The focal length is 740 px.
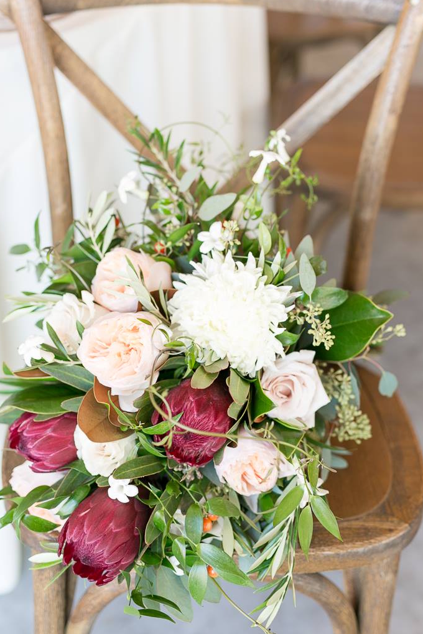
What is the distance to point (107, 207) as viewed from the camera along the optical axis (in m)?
0.74

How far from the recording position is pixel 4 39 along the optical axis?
0.84 m

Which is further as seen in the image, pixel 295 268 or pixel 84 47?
pixel 84 47

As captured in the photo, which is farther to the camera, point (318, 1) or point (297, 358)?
point (318, 1)

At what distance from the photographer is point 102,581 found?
58cm

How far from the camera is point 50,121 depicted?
769 millimetres

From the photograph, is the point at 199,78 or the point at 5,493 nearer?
the point at 5,493

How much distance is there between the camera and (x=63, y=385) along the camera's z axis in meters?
0.65

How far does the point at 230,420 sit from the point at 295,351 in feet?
0.33

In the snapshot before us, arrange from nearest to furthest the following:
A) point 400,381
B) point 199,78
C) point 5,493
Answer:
point 5,493 → point 199,78 → point 400,381

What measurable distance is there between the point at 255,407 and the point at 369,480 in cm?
23

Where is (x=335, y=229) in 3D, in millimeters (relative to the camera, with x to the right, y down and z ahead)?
(345, -242, 2072)

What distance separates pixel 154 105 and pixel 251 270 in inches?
23.1

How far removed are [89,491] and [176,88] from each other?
0.75 metres

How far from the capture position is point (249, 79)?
157 cm

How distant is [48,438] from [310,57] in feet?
10.2

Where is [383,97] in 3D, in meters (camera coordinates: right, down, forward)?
(0.18, -0.24, 0.80)

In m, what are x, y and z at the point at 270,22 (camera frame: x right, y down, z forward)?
(0.16, -0.81, 2.06)

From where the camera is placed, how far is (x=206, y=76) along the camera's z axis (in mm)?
1312

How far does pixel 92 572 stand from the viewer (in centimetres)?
58

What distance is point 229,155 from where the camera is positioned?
135 cm

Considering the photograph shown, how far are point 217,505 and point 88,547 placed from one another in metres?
0.10

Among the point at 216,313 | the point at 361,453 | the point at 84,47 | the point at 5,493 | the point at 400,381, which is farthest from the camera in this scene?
the point at 400,381
